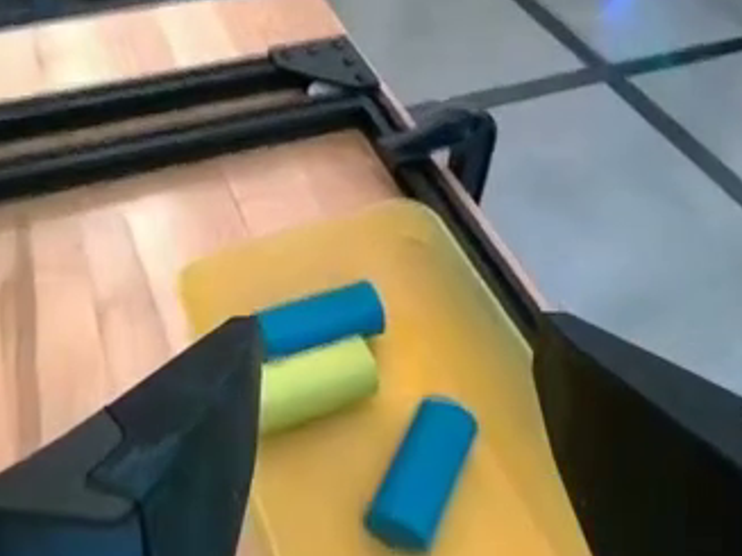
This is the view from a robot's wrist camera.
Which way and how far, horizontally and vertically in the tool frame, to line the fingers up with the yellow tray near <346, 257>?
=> To line the gripper up with the yellow tray near <346, 257> in its own frame, it should move 2 mm to the right and 87 mm down.
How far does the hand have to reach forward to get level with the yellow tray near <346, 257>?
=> Projected onto the approach axis, the distance from the fingertips to the yellow tray near <346, 257> comes to 246 mm.
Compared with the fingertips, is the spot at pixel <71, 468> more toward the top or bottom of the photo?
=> The spot at pixel <71, 468> is nearer the bottom of the photo than the fingertips.
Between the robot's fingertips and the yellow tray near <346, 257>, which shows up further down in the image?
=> The robot's fingertips are further down in the image.
